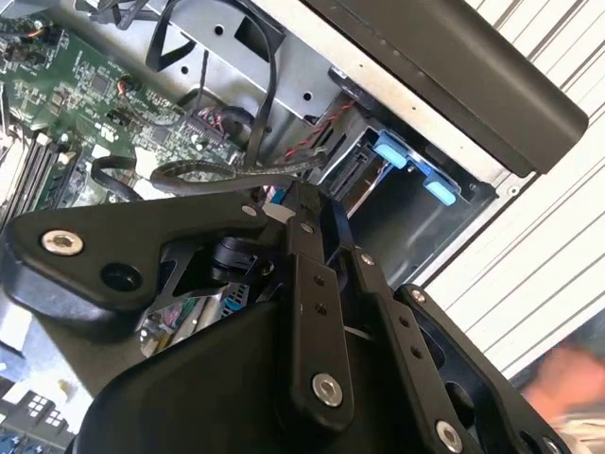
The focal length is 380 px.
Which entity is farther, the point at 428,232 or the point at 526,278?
the point at 526,278

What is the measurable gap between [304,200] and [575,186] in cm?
32.8

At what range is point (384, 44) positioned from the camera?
145mm

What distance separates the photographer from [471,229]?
0.593ft

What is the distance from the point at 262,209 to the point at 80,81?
268mm

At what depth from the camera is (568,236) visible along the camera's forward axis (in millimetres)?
365

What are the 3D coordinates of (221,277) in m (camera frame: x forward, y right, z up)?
(0.105, -0.023, -0.014)

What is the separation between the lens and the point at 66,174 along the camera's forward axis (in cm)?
32.1

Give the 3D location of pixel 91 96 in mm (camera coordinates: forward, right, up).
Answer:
(299, -170, 105)

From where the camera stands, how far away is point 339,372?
69 millimetres

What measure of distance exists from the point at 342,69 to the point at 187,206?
91 millimetres

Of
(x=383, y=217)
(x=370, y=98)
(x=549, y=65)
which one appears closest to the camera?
(x=370, y=98)

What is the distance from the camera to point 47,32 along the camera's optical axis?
0.274 meters

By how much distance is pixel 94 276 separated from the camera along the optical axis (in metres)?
0.065

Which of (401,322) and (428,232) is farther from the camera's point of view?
(428,232)

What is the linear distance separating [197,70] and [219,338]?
0.280 metres

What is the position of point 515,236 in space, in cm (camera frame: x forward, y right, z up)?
(36.8, 21.2, -1.0)

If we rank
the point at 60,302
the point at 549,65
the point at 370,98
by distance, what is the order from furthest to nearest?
the point at 549,65, the point at 370,98, the point at 60,302

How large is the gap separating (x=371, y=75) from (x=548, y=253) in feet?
1.074

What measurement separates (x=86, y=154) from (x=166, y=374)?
31.8cm

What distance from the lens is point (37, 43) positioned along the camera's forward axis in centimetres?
28.4

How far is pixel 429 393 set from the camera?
0.072 m

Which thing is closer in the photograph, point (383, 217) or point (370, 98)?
point (370, 98)
